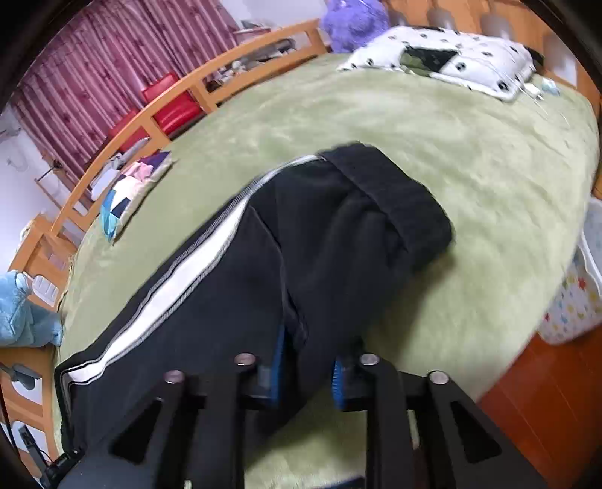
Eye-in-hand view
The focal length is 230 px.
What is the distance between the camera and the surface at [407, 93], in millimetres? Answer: The z-distance from the camera to the surface at [407, 93] is 378 mm.
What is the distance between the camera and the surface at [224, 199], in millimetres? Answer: The z-distance from the camera to the surface at [224, 199] is 377 mm.
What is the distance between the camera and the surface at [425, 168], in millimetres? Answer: The z-distance from the camera to the surface at [425, 168] is 238 mm.
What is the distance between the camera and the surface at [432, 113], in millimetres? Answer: The z-distance from the camera to the surface at [432, 113] is 300 mm.
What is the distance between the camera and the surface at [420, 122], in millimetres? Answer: The z-distance from the camera to the surface at [420, 122] is 294 mm.
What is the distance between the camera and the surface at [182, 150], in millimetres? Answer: The z-distance from the camera to the surface at [182, 150] is 721 mm.
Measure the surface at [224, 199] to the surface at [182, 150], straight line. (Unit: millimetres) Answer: Between the surface at [224, 199] and the surface at [182, 150], the distance is 560 mm.
